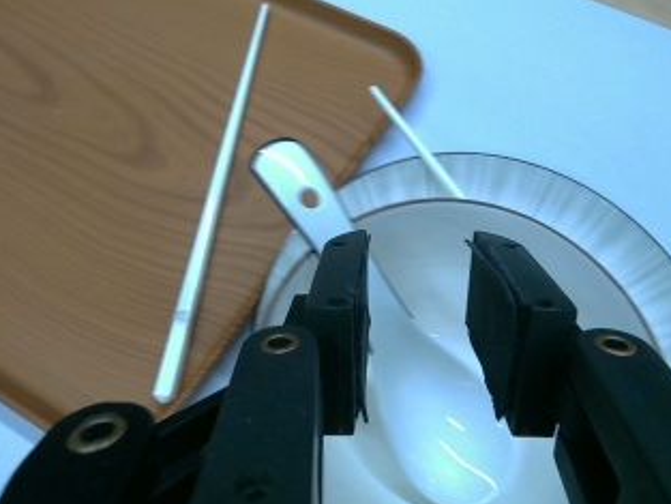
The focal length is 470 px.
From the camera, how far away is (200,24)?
0.974ft

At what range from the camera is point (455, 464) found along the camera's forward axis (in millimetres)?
155

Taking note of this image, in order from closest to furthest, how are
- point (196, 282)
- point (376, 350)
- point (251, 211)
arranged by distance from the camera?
1. point (376, 350)
2. point (196, 282)
3. point (251, 211)

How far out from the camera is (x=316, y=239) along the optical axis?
0.137 metres

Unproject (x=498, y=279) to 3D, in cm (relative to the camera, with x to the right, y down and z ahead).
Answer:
(3.0, 0.5, 8.3)

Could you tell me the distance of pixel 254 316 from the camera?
0.202 metres

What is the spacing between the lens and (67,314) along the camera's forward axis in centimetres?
20.7

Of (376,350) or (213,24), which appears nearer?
(376,350)

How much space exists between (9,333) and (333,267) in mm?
178

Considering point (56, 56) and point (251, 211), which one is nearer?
point (251, 211)

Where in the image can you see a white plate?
(612,262)

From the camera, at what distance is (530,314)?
0.071 meters

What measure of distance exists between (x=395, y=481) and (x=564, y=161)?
0.634ft

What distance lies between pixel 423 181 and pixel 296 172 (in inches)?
3.72

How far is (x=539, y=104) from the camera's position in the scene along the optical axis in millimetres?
271

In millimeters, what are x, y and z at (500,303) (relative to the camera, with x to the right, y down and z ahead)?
(30, 9, 82)

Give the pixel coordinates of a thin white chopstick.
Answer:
[412, 142]

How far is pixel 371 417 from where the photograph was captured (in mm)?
152

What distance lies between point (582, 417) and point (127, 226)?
0.699 ft

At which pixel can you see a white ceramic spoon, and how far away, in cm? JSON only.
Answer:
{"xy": [397, 350], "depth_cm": 15.1}
